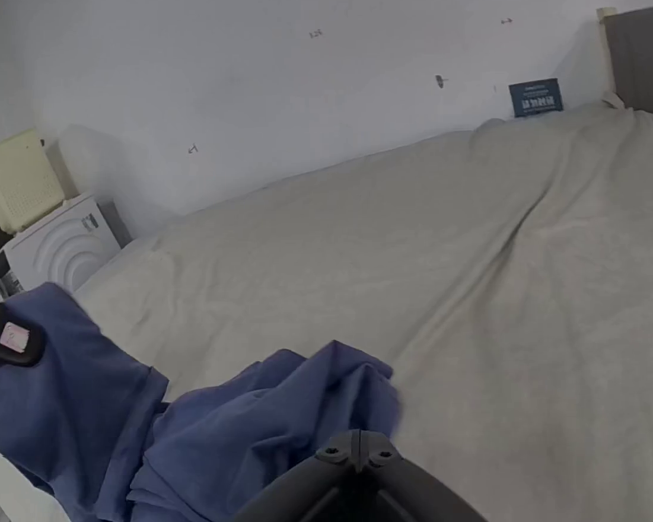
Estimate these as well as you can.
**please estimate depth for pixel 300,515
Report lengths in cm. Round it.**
6 cm

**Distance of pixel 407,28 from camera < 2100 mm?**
Yep

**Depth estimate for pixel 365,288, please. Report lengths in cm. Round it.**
37 cm

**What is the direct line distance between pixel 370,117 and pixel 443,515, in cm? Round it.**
117 cm

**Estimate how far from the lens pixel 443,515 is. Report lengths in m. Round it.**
0.06 m

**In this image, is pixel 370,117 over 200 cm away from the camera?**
Nope

